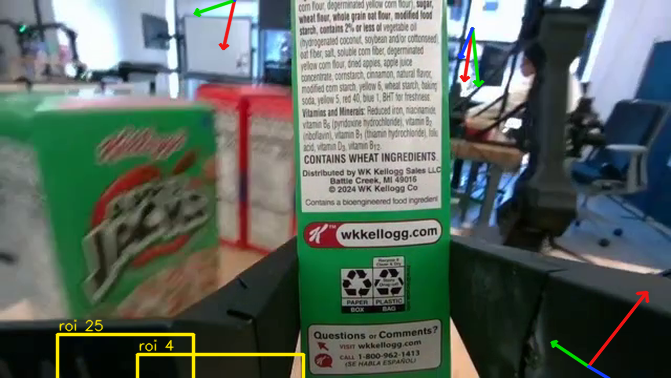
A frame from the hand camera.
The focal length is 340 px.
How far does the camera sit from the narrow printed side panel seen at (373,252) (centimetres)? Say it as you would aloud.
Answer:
nine centimetres
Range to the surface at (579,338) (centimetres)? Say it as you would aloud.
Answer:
five centimetres
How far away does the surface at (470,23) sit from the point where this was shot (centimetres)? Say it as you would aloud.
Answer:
three hundred forty-six centimetres
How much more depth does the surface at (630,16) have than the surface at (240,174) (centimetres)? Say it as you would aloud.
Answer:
two hundred eighty-three centimetres
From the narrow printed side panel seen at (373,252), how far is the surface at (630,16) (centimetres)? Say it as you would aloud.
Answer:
four hundred thirty-two centimetres
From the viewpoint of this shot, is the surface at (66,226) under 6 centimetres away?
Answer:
no
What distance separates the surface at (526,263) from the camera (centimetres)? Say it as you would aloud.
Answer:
seven centimetres
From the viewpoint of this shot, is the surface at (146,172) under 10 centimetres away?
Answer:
no
